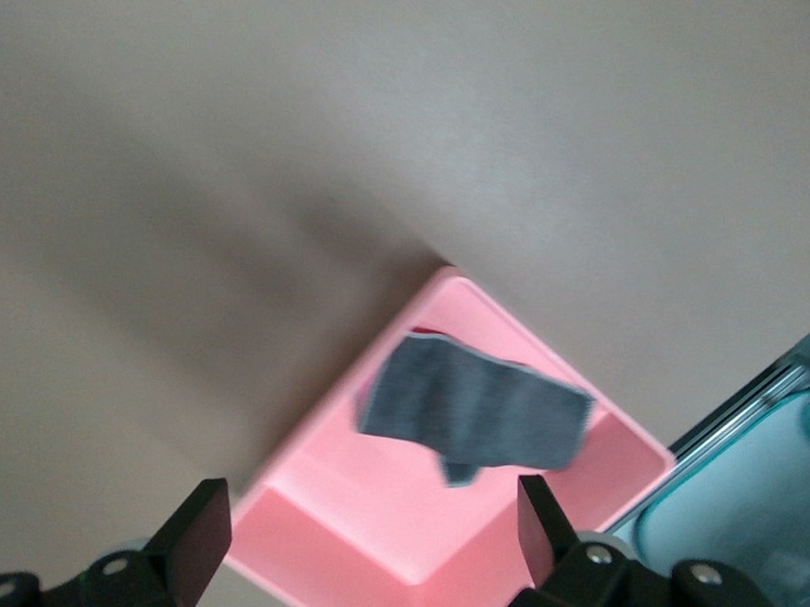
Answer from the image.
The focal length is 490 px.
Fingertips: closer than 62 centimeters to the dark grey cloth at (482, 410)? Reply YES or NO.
YES

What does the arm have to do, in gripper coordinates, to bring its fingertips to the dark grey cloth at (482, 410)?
right: 8.6 centimeters / down: 7.7 centimeters / forward: 30.0 centimeters

